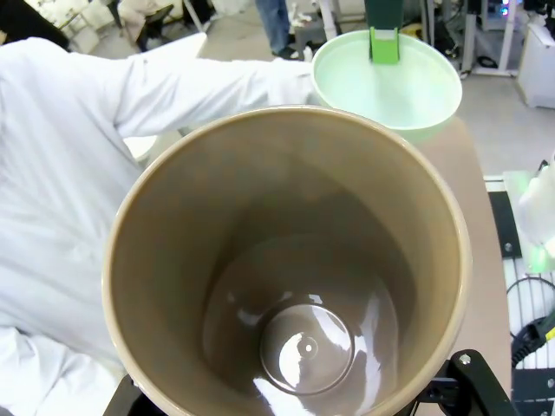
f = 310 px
How far does the camera sit from the surface at (x=513, y=93)? Round it.
Answer: It's 148cm away.
How far off is the surface at (x=247, y=48) from whoever took this picture? Round it.
Answer: It's about 233cm away.
Estimate the distance between the camera and the surface at (x=448, y=172). Round it.
Answer: That's 47cm.
Would you say the surface at (x=107, y=35) or the surface at (x=512, y=55) is farther from the camera?
Answer: Looks like the surface at (x=107, y=35).
Find the distance between the surface at (x=514, y=75) and the camera. Round it.
Answer: About 150cm.
